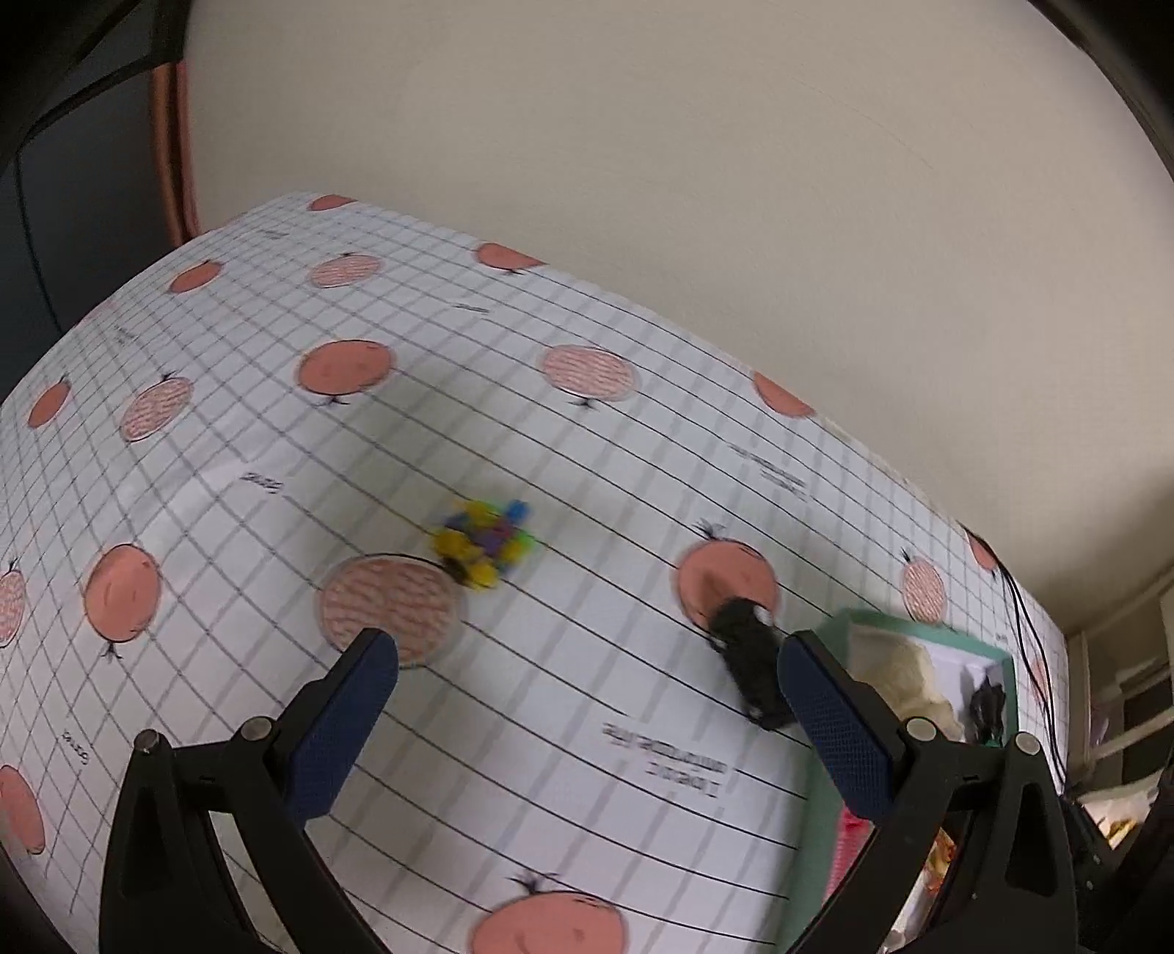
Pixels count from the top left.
(1) Range to the teal-rimmed box? Measure in inches.
Solution: 6.4 inches
(2) For this image, determine the depth of the multicoloured block toy. Measure in inches.
Solution: 7.5 inches
(3) the multicoloured block toy how wide
Measure in inches.
Solution: 1.8 inches
(4) How far off is the teal-rimmed box located at <821, 820> from the multicoloured block toy located at <483, 541>? Measure in inches.
Solution: 8.6 inches
